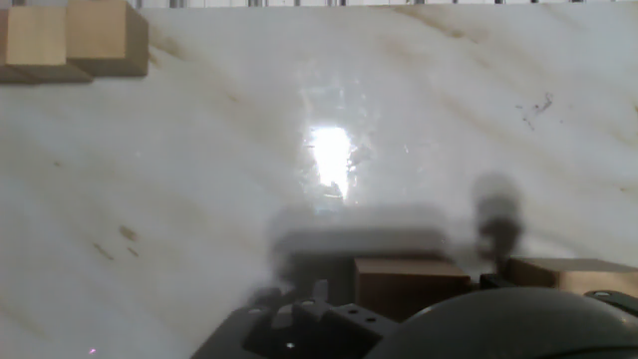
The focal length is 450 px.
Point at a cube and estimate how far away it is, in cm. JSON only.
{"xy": [107, 30], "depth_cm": 22.5}
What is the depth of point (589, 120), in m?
0.26
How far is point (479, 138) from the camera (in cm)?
25.5
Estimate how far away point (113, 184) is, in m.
0.25
